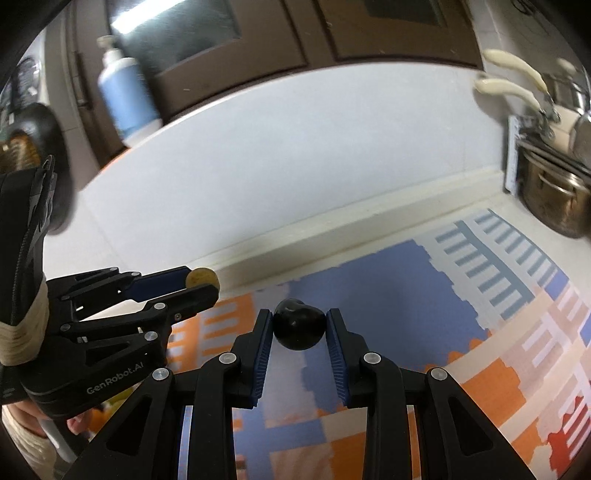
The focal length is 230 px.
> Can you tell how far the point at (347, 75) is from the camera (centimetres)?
Roughly 20.0 cm from the viewpoint.
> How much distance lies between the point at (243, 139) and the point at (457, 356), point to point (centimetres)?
I get 31.9 cm.
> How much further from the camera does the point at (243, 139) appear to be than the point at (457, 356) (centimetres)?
About 6.9 cm.
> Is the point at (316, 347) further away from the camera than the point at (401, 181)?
no
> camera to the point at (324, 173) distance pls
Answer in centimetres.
Depth: 27.2 cm.
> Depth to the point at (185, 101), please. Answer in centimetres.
I'd say 23.6 cm.
